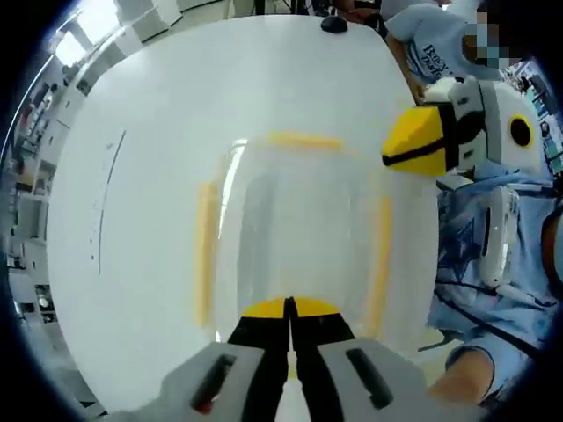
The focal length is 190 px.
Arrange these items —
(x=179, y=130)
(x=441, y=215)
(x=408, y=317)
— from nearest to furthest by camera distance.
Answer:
(x=408, y=317) < (x=179, y=130) < (x=441, y=215)

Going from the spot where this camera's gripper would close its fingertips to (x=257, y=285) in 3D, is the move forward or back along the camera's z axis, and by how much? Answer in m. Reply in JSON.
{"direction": "forward", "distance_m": 0.073}

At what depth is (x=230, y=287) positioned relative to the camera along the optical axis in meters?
0.197

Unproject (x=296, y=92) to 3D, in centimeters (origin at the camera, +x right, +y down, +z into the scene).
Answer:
(1.4, -17.8, 24.2)

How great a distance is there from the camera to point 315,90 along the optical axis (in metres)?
0.242

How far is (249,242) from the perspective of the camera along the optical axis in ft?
0.675

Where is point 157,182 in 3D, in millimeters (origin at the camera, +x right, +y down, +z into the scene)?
(-189, -40, 222)

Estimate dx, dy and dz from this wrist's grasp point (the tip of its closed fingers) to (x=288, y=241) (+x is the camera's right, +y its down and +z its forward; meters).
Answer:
(0.004, -0.015, 0.081)

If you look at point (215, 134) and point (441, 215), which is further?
point (441, 215)

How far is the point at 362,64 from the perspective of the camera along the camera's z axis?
25.9 cm

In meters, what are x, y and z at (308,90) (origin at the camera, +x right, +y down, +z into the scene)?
(0.033, -0.185, 0.243)

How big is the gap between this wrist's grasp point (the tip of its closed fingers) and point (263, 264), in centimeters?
8.1

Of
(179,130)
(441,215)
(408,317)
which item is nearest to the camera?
(408,317)

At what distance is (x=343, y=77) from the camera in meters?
0.249

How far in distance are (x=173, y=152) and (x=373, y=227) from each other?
11.54 inches

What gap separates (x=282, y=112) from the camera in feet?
0.771

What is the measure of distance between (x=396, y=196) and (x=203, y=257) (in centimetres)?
25.4

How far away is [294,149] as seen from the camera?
0.735ft

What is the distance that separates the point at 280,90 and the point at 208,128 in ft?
0.404

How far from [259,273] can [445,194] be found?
39.8cm

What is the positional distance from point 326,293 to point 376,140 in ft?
0.694

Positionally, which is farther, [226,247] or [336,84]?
[336,84]

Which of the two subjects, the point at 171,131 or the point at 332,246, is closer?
the point at 332,246

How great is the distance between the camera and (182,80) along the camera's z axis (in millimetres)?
261

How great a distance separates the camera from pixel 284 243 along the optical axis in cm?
20.5

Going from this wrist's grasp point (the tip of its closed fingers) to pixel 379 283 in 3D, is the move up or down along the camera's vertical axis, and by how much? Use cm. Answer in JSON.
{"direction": "down", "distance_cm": 3.9}

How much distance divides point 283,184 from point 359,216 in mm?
98
